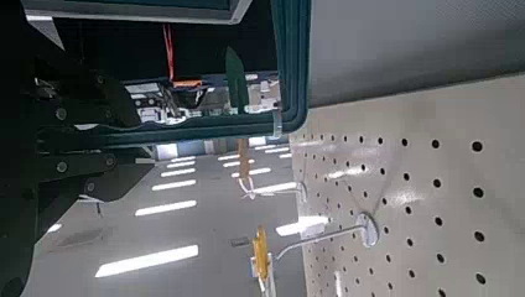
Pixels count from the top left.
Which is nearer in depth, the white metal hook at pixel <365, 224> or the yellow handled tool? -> white metal hook
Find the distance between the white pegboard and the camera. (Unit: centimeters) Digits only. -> 18.9
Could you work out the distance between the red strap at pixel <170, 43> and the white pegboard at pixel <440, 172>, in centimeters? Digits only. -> 146.6
